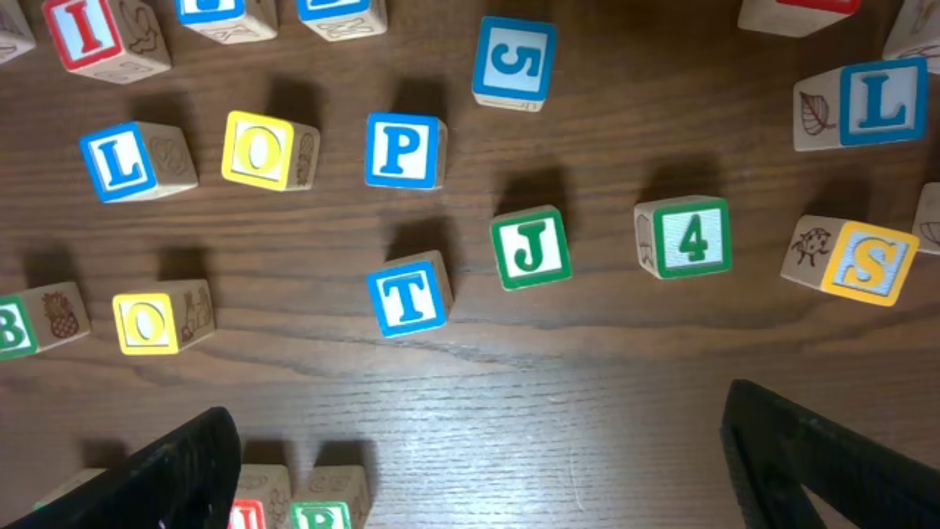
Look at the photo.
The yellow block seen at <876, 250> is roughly 3 cm across.
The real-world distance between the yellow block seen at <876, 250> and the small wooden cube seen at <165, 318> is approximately 31 cm.
